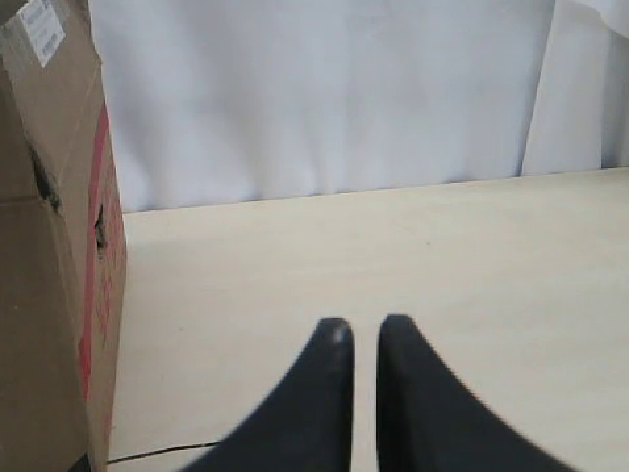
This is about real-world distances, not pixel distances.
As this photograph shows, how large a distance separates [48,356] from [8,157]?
0.348 feet

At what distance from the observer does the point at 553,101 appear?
0.71 m

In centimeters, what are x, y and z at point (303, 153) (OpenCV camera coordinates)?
(-1.2, -8.9, 69.1)

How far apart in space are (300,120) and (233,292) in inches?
8.44

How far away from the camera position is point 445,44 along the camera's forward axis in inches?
25.82

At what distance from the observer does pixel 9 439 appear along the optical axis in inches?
13.67

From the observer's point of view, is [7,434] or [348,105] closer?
[7,434]

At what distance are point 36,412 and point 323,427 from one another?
30.9cm

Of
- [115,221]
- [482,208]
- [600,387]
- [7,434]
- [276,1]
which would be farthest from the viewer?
[482,208]

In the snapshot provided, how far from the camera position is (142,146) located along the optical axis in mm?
660

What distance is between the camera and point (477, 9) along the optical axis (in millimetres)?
644

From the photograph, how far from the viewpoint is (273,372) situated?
45.9 cm

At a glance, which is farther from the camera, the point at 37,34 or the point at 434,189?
the point at 434,189

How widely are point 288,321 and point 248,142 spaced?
237mm

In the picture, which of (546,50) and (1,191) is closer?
(1,191)

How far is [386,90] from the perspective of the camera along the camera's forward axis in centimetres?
67.0

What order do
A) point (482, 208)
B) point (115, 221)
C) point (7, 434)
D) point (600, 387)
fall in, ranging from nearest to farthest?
point (7, 434)
point (600, 387)
point (115, 221)
point (482, 208)

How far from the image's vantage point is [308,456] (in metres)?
0.07

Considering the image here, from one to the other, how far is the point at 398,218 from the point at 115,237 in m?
0.29

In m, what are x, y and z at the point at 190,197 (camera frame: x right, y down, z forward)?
(-0.132, -0.041, 0.696)

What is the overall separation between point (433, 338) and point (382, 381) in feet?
1.29

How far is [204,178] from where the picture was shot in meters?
0.69

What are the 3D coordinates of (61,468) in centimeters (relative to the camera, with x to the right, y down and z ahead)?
(-13.6, 12.5, 36.2)
